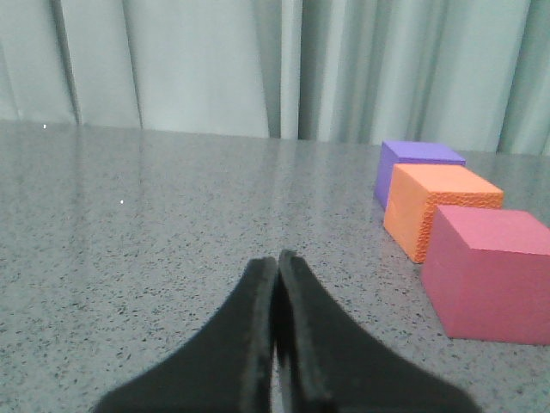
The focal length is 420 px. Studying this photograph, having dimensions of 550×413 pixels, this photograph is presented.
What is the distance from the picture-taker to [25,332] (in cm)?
22.8

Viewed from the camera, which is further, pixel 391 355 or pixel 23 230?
pixel 23 230

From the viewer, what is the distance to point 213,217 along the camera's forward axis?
0.375 m

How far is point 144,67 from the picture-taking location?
2.067 feet

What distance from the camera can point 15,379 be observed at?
0.652 ft

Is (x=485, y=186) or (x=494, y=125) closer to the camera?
(x=485, y=186)

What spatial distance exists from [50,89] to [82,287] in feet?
1.552

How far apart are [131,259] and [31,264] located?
6.4 centimetres

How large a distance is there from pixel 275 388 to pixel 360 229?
185mm

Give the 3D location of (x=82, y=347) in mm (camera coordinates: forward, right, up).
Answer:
(220, -100, -83)

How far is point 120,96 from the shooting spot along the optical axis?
0.635 meters

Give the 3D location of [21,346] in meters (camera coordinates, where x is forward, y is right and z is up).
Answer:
(0.218, -0.131, -0.082)

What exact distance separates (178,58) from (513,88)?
0.502m

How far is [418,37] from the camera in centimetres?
60.6

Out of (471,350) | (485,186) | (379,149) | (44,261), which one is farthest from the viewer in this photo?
(379,149)

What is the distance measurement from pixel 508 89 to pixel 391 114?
0.169 metres

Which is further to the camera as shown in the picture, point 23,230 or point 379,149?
point 379,149

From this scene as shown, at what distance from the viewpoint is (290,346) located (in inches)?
3.39

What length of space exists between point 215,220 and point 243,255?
64 millimetres

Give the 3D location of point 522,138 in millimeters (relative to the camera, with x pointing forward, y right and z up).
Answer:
(655, 379, 76)

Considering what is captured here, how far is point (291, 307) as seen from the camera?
90 millimetres

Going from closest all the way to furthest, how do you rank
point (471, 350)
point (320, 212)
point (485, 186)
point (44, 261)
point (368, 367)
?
point (368, 367), point (471, 350), point (44, 261), point (485, 186), point (320, 212)

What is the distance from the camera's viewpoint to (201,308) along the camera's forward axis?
0.255 m
